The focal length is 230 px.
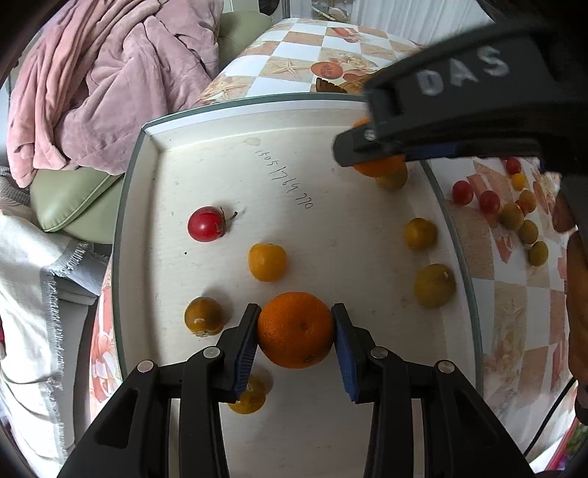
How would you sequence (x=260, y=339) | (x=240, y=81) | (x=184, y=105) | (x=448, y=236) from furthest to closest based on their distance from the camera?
(x=184, y=105) → (x=240, y=81) → (x=448, y=236) → (x=260, y=339)

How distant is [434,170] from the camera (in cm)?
17.0

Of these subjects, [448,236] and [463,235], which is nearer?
[448,236]

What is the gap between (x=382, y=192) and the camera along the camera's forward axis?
0.507 ft

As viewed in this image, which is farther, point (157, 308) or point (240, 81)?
point (240, 81)

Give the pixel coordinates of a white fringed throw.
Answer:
[26,313]

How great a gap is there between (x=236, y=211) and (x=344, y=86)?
0.186m

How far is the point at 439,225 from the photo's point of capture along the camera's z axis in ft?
0.422

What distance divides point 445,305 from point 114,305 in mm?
207

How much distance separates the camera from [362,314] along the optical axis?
0.425 ft

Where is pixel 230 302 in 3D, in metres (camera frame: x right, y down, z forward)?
(-0.039, 0.031, 0.129)

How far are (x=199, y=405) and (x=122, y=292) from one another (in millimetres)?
95

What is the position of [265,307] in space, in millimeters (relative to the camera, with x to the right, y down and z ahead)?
(-14, 27, 105)

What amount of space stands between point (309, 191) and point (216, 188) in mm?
67

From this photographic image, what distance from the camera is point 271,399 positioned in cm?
11.4

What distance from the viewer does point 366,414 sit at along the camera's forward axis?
0.365 feet

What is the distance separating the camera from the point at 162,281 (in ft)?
0.430

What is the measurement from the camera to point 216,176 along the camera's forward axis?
15.4 cm
